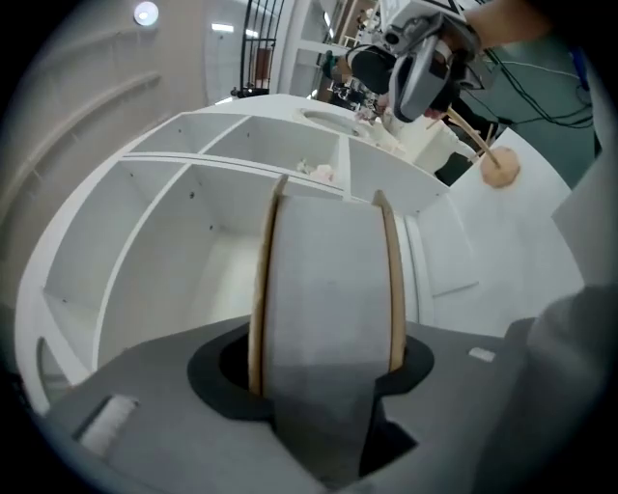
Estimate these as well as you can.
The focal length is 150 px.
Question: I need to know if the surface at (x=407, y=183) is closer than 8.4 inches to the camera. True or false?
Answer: False.

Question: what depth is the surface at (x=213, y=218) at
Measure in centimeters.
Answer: 35 centimeters.

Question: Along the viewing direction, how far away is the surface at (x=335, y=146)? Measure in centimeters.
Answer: 40 centimeters.

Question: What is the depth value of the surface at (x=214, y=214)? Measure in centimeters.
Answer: 34 centimeters.

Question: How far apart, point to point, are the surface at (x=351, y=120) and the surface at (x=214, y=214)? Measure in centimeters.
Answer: 152 centimeters.

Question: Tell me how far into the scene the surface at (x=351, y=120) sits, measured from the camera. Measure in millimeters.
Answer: 1115 millimeters.

